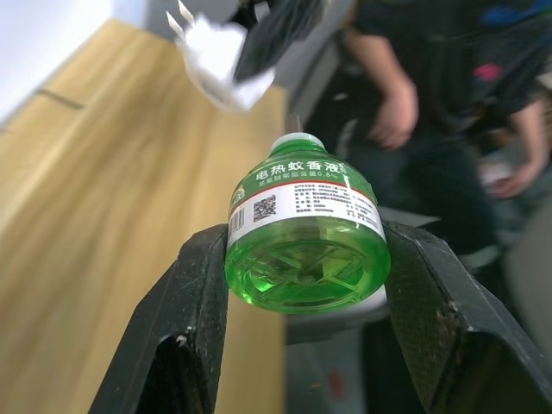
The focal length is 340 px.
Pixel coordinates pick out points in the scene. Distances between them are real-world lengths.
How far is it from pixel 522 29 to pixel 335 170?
1065mm

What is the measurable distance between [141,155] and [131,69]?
0.168 meters

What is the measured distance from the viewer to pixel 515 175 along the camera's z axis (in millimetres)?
902

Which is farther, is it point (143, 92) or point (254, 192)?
point (143, 92)

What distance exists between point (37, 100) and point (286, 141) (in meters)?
0.380

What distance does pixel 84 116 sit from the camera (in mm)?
377

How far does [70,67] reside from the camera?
0.417 metres

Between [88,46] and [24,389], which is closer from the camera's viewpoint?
[24,389]

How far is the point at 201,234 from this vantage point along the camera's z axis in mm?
88

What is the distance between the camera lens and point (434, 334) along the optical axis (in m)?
0.065

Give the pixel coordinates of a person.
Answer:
(414,95)

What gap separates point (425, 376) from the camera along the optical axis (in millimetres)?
68

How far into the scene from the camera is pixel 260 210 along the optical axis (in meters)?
0.083

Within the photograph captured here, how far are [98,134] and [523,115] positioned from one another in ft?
3.365

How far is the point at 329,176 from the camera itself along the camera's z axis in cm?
8.6

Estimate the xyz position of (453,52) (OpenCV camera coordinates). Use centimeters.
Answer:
(45.4, -39.4, 85.6)

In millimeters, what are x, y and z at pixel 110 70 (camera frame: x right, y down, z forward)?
(-219, -180, 445)

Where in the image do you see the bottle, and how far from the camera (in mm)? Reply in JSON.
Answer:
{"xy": [305, 232], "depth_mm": 76}

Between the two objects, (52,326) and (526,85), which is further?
(526,85)
